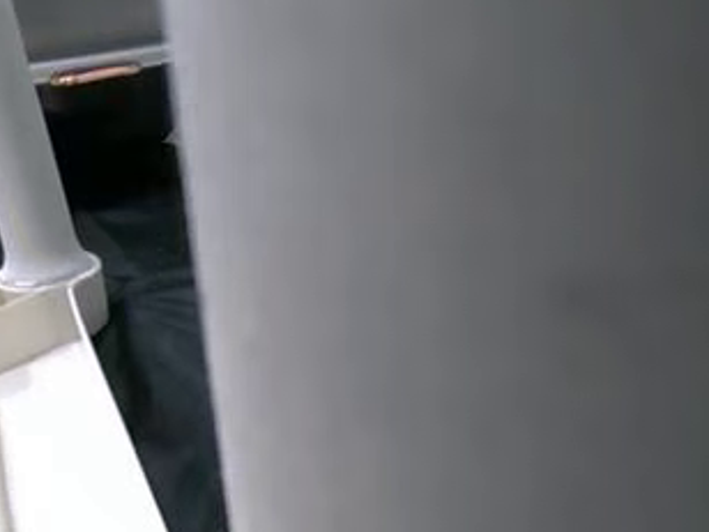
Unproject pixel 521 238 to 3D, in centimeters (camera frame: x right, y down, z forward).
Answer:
(0.8, -0.1, 4.4)

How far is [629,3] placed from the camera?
0.129 ft

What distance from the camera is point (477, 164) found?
43 millimetres

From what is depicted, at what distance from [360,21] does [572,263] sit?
0.57 inches

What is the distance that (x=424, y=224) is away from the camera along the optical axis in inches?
1.76

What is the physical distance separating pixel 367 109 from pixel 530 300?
12 mm

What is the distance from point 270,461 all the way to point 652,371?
0.87 inches

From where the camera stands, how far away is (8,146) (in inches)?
18.43

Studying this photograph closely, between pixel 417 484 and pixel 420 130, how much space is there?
0.062ft

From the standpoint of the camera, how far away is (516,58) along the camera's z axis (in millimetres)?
41

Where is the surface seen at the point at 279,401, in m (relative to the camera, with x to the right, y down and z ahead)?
(-0.004, 0.008, 0.051)

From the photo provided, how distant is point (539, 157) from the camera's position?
42mm

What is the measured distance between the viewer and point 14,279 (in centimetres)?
47.6

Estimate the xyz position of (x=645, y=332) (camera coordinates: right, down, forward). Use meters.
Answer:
(0.014, 0.003, 0.044)

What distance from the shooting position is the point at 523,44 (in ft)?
0.14

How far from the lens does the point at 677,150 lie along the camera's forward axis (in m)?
0.04

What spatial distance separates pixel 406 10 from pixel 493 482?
24 mm
